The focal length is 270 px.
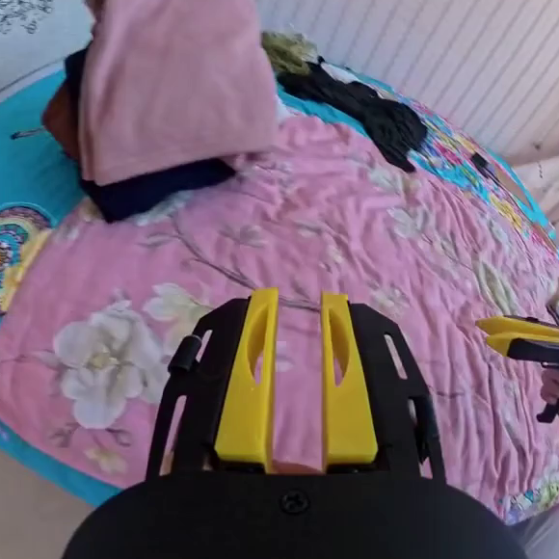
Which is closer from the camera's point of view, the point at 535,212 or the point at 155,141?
the point at 155,141

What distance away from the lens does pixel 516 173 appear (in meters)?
1.433

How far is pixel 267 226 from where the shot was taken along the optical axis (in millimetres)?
390

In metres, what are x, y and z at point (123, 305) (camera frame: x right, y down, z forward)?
(-0.166, 0.026, 0.263)

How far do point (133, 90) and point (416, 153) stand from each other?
0.910 m

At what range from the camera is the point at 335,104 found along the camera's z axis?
0.807m

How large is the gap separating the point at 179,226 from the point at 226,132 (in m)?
0.134

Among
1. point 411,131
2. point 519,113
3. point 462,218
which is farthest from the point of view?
point 519,113

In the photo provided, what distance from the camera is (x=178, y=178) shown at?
329 millimetres

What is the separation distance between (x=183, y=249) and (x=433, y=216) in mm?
563

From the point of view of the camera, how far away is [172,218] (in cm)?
34.6

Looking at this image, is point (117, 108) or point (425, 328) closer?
point (117, 108)

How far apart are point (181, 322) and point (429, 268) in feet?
1.434

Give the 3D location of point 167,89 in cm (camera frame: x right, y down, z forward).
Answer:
(-12.8, -20.9, 24.6)

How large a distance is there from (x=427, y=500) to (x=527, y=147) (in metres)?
2.549

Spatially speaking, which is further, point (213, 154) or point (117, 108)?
point (213, 154)

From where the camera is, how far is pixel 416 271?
0.446 metres

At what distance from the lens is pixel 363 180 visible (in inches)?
21.89

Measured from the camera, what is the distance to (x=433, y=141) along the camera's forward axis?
1.000 meters

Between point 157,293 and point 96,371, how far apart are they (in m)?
0.104

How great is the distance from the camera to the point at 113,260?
0.287m

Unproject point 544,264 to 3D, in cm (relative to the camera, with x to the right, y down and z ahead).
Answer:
(101.5, -6.9, 72.9)

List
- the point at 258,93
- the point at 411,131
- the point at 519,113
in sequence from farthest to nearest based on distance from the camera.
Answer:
the point at 519,113 > the point at 411,131 > the point at 258,93
